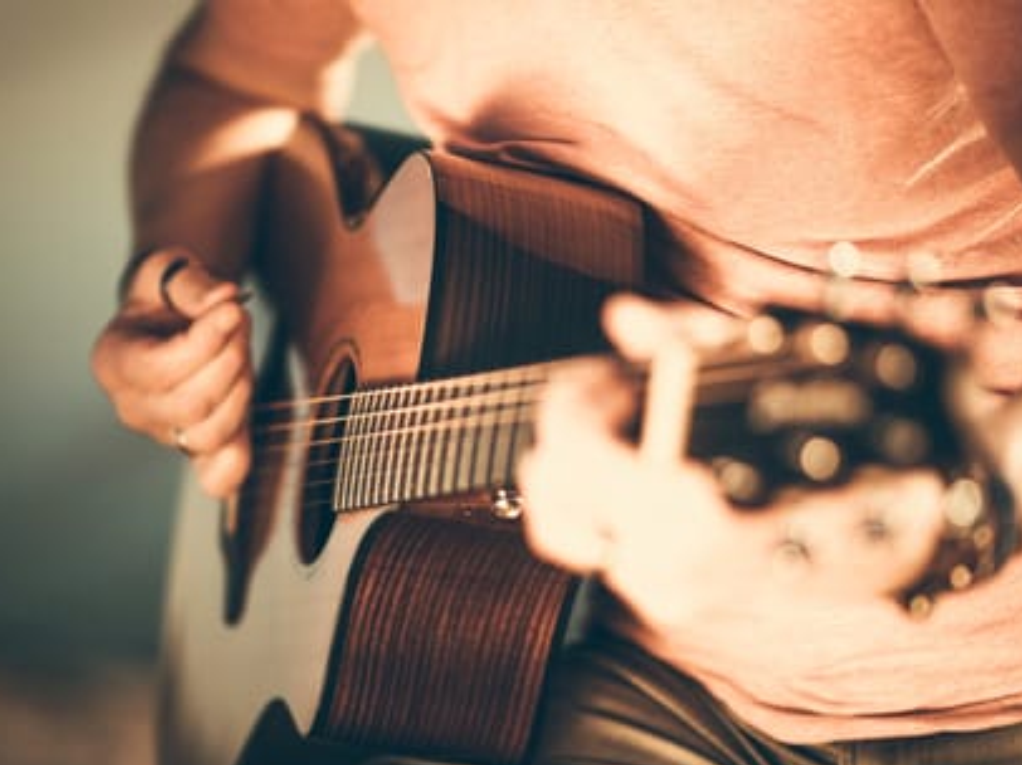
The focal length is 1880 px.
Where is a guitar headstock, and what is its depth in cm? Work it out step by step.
Position in the image: (821, 406)
Edge pixels: (693, 418), (945, 391)
Apparent span = √((945 − 693)² + (418 − 391)²) = 253 px
True span ≈ 11.7 cm
Distance = focal length × true span / apparent span = 1880 × 11.7 / 253 = 86.9 cm
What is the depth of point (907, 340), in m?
0.864
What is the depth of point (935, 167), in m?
1.156
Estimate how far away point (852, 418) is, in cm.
86.4
